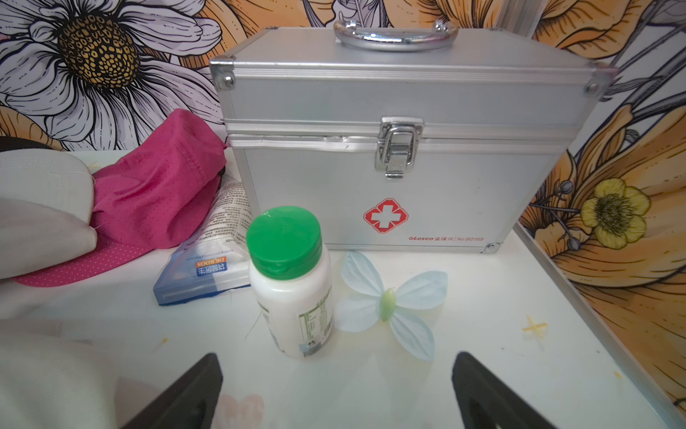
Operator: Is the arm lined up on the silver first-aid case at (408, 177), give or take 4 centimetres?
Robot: nope
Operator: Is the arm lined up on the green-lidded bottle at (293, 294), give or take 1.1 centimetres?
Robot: nope
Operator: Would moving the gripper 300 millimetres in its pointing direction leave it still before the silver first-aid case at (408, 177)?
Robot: nope
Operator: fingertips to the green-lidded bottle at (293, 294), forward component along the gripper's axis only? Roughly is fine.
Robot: Along where the gripper points, the separation between its tips and the green-lidded bottle at (293, 294) is 4 centimetres.
